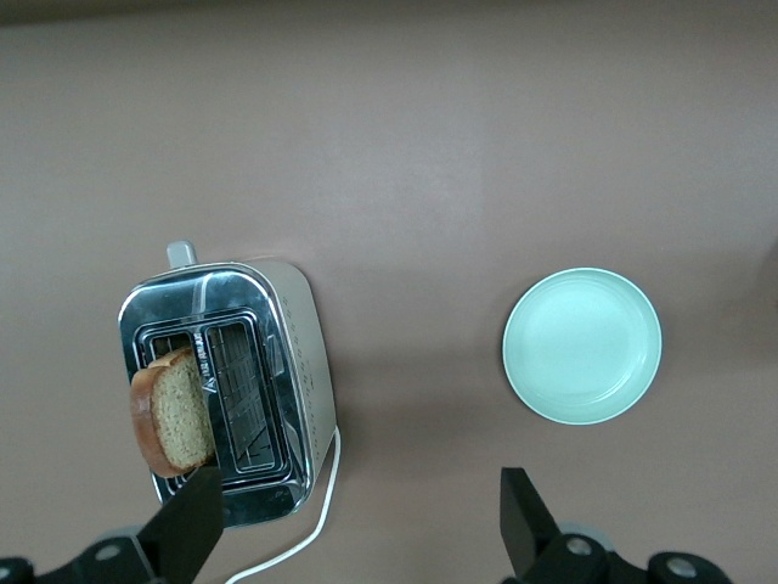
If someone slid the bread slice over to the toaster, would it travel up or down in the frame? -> Up.
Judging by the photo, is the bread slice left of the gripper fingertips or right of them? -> Left.
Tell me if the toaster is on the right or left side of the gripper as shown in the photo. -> Left.
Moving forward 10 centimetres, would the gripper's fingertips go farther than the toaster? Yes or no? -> No.
